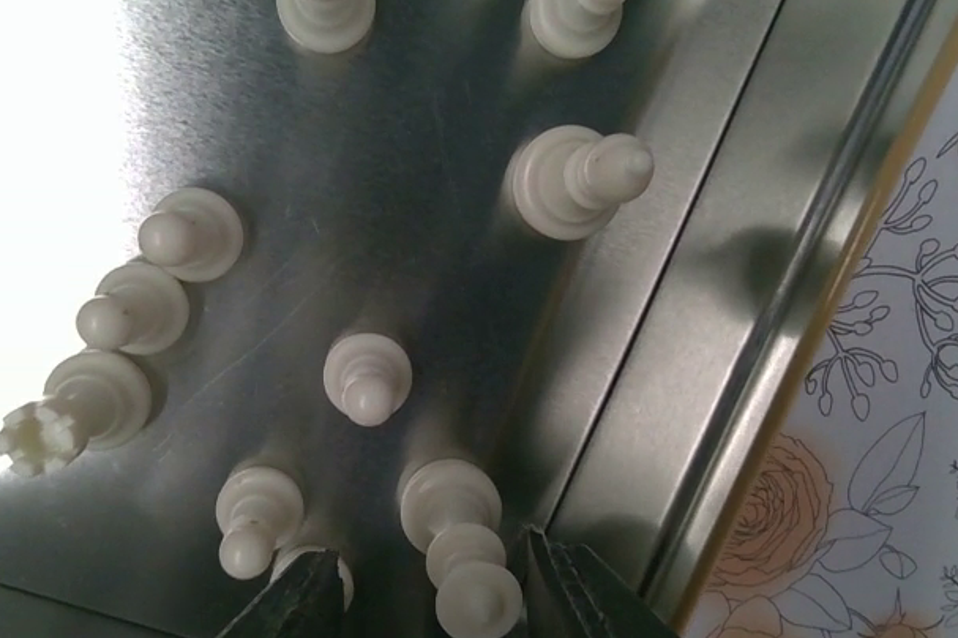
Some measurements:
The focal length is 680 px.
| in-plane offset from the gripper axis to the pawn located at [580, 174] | right: 2 cm, then up: 5 cm |
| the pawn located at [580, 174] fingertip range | 7 cm |
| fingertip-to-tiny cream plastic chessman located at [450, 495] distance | 3 cm |
